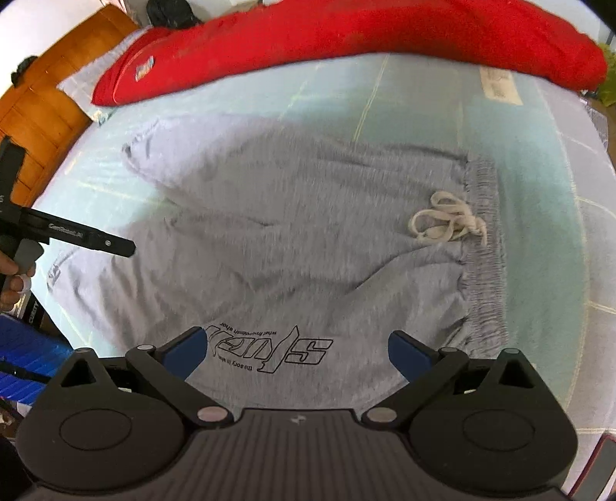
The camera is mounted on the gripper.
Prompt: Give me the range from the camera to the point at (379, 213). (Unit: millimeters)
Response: about 350 mm

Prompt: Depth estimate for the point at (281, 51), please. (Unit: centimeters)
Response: about 63.6 cm

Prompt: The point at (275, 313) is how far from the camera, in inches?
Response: about 12.8 in

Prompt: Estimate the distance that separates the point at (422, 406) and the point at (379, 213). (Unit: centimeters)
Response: about 31.1 cm

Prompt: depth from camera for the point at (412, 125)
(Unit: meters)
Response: about 0.414 m

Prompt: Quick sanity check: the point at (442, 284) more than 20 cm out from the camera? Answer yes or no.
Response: yes

